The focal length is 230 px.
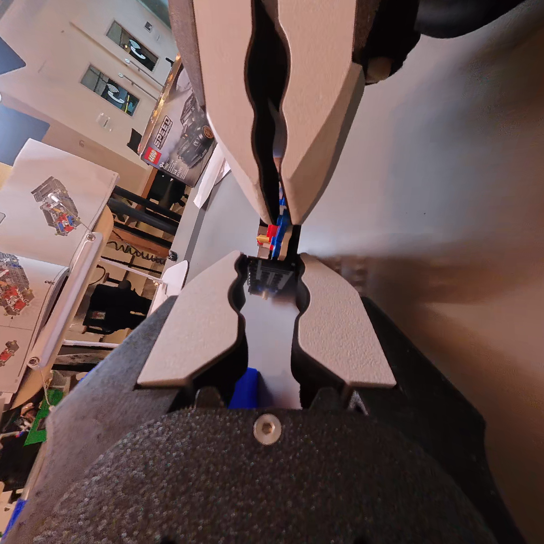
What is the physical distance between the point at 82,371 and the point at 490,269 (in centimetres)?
212.6

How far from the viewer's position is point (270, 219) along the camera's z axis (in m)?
0.104

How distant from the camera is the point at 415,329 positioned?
125 millimetres

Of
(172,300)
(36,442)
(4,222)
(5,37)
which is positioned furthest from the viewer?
(5,37)

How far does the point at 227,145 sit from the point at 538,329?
14.8cm

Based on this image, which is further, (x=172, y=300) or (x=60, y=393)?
(x=60, y=393)

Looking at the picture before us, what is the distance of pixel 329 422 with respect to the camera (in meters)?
0.050

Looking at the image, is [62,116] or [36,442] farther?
[62,116]

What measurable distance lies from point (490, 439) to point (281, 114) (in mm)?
152

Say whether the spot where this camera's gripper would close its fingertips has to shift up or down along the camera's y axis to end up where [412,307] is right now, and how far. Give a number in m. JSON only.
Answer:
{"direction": "down", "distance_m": 0.030}

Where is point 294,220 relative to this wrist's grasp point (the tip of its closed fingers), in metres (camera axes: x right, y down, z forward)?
(0.011, -0.013, -0.044)

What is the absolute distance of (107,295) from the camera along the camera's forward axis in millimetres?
2041

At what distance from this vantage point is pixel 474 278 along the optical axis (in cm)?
11.3

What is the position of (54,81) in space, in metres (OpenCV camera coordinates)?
(-3.401, -2.980, 3.569)

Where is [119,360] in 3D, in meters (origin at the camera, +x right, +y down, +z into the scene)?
(-0.044, 0.026, 0.067)

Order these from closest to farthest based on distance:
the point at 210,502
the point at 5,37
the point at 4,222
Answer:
the point at 210,502 < the point at 4,222 < the point at 5,37

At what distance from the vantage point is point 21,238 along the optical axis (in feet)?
1.109

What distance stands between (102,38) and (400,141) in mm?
6322

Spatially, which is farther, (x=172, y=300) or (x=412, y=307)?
(x=412, y=307)

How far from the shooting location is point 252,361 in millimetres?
217

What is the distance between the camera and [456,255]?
12.1cm

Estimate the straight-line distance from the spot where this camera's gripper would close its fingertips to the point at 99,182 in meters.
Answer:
0.415

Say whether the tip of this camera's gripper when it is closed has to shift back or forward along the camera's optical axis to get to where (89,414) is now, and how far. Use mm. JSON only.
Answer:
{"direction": "back", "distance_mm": 89}

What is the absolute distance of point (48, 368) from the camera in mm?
336

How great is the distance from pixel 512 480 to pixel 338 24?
6.69 inches

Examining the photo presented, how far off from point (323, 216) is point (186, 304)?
0.518ft

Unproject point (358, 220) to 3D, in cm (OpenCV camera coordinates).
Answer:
(6.7, -4.0, 17.7)
